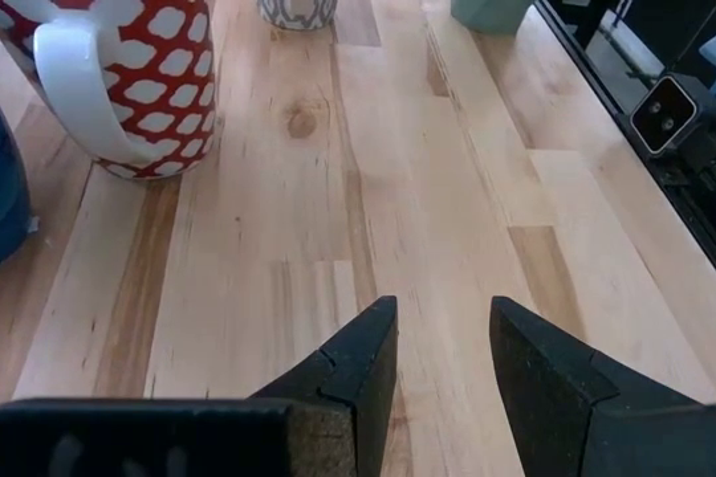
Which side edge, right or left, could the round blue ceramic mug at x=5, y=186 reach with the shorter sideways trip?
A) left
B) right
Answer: A) left
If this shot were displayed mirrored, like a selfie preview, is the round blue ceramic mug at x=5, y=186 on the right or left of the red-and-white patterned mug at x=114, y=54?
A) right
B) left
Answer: A) right
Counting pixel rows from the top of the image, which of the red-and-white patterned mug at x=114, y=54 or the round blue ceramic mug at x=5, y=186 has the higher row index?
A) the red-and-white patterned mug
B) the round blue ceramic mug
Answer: B) the round blue ceramic mug
